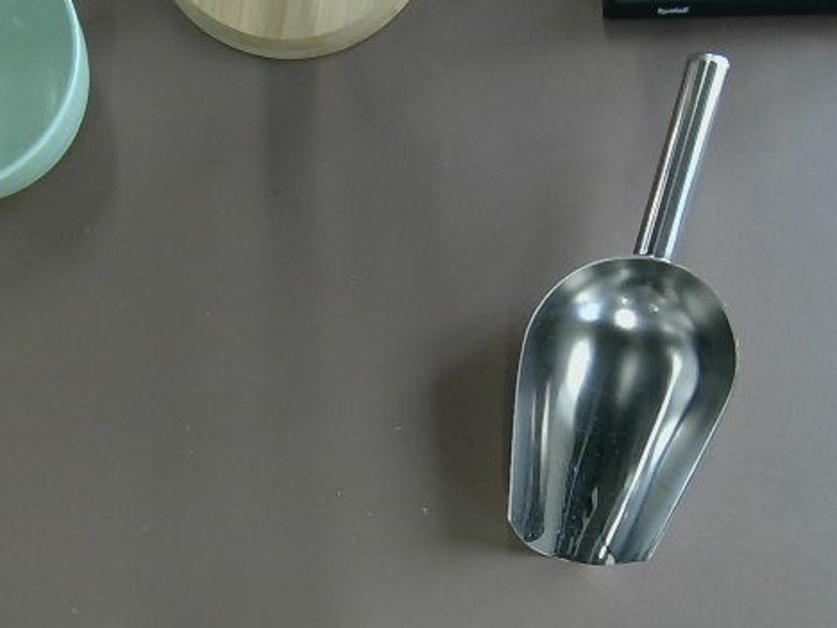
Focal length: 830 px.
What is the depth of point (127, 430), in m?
0.417
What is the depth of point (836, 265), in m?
0.415
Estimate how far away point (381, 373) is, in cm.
41.6
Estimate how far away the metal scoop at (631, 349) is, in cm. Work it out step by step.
True span ≈ 23.7 cm
Edges: (562, 557), (727, 62)
Span in pixels = √((727 − 562)² + (557 − 62)²) = 522 px
Distance = focal length × true span / span in pixels = 830 × 23.7 / 522 = 37.7 cm
